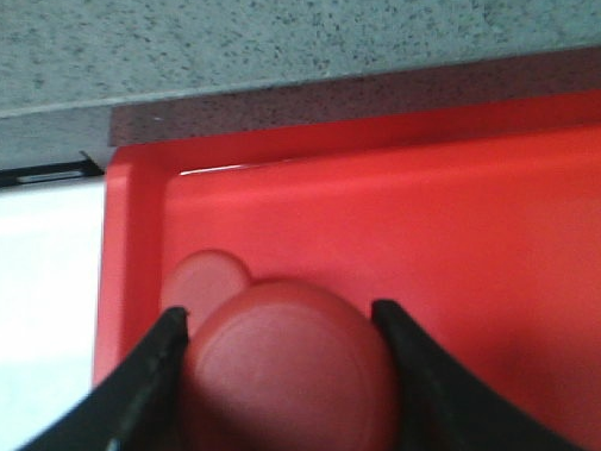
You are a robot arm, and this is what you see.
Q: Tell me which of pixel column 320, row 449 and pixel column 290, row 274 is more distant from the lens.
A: pixel column 290, row 274
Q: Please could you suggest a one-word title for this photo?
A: Redness
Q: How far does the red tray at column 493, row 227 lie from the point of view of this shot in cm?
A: 31.3
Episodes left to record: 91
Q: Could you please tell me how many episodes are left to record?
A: 91 episodes
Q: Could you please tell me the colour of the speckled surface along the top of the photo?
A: Grey with darker speckles
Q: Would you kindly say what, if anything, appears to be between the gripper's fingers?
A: A smooth, rounded red object appears between the black fingers.
